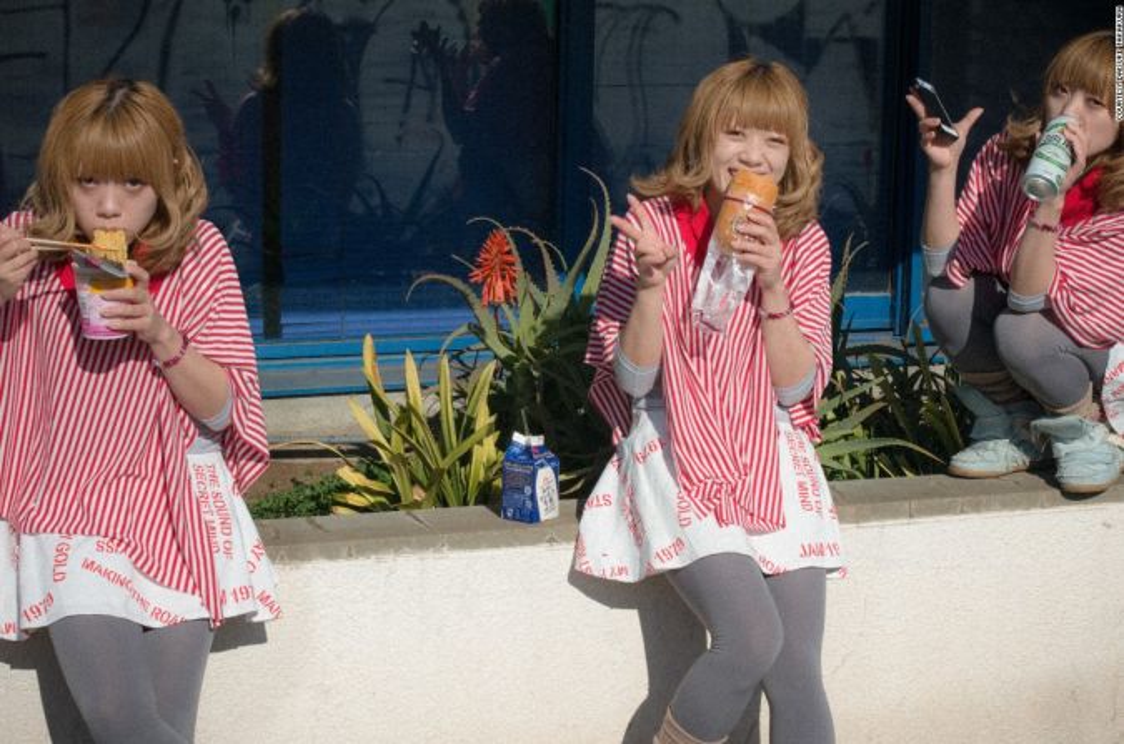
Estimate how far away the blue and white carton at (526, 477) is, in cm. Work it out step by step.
Edges: (530, 435), (530, 524)
Physical span ≈ 19.5 cm
Span in the image = 524 - 435 = 89 px
Focal length ≈ 1740 px
Depth = focal length * physical span / span in the image = 1740 * 19.5 / 89 = 381.2 cm
